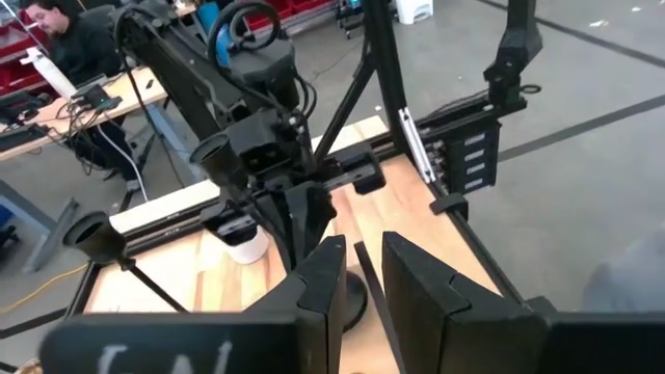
I'd like the distance from the camera to pixel (238, 207). I need it in cm. Reply in plain English.
Answer:
Maybe 33.4 cm.
So how far away from us is pixel (90, 203) in this picture? I need it in cm. Reply in plain English.
Answer:
263.8 cm or so.
Is the distance from the camera to pixel (261, 53) greater than the distance to pixel (181, 52)?
Answer:
No.
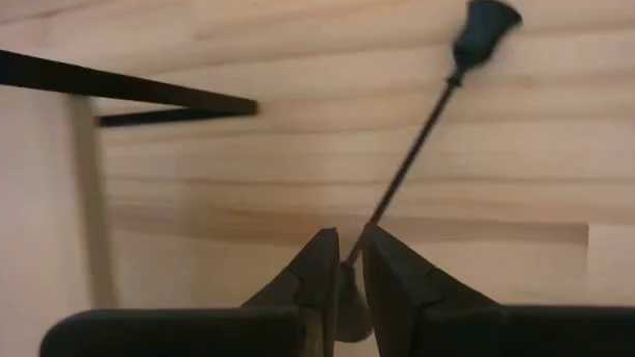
I'd like the distance from the camera to pixel (218, 283). I need it in cm. Reply in plain English.
Answer:
Maybe 29.6 cm.
So how far away from us is pixel (102, 68) in this picture? I need it in cm. Reply in plain English.
Answer:
30.8 cm or so.
Is the distance from the camera to pixel (133, 304) greater than the distance to pixel (629, 9)?
Answer:
Yes.
